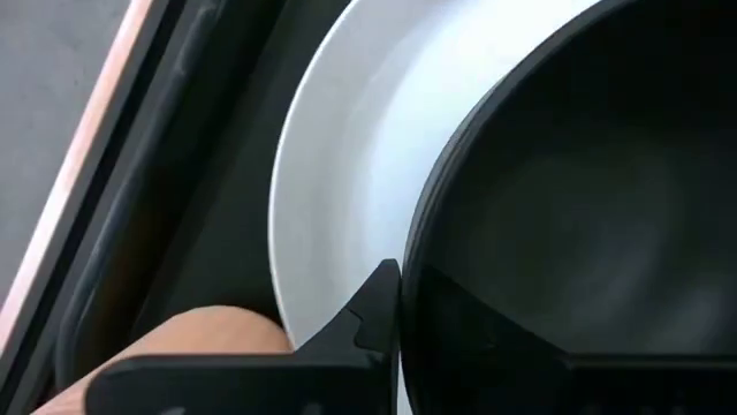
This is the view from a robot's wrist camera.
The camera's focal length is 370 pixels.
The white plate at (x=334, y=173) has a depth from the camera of 15 cm.
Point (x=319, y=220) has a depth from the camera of 15 cm.
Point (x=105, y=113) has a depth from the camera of 16 cm.
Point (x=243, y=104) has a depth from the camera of 17 cm.
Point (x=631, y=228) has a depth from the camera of 13 cm.
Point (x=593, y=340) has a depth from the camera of 14 cm.
